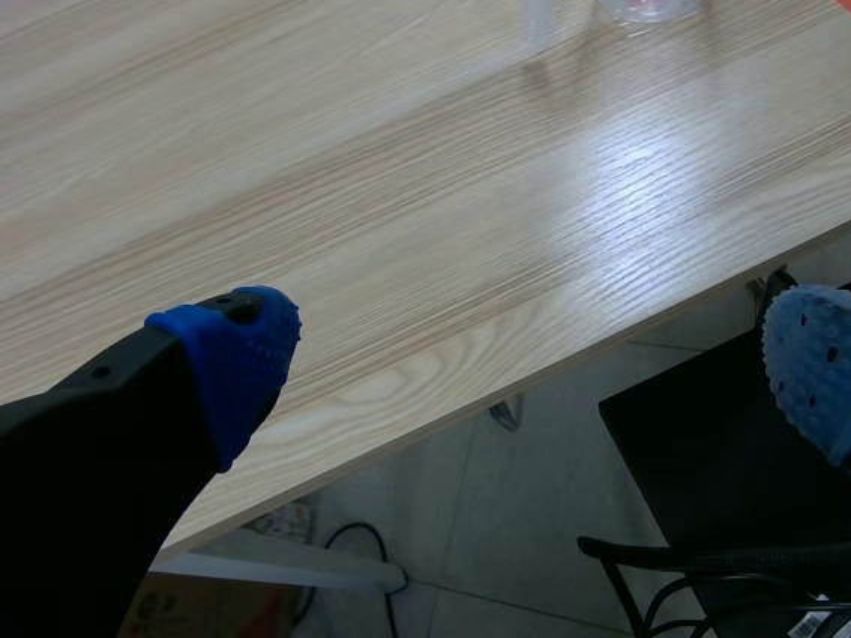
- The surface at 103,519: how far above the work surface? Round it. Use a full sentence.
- Measured up from the work surface, the surface at 103,519 is at 21 centimetres.
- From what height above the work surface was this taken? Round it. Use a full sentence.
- The camera is 27 centimetres above the work surface.
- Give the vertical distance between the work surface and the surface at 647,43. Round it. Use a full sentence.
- Measured up from the work surface, the surface at 647,43 is at 0 centimetres.
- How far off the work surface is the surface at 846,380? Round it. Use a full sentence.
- Measured up from the work surface, the surface at 846,380 is at 18 centimetres.
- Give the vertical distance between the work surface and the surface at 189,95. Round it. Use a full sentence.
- Relative to the work surface, the height of the surface at 189,95 is 0 centimetres.
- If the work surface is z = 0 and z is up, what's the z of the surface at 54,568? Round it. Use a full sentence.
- The surface at 54,568 is 22 centimetres above the work surface.
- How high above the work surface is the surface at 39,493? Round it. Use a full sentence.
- Relative to the work surface, the height of the surface at 39,493 is 22 centimetres.
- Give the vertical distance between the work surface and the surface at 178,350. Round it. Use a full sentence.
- The surface at 178,350 is 21 centimetres above the work surface.
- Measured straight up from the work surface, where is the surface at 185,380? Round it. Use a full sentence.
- The surface at 185,380 is 21 centimetres above the work surface.
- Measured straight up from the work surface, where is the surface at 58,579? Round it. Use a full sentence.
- The surface at 58,579 is 21 centimetres above the work surface.
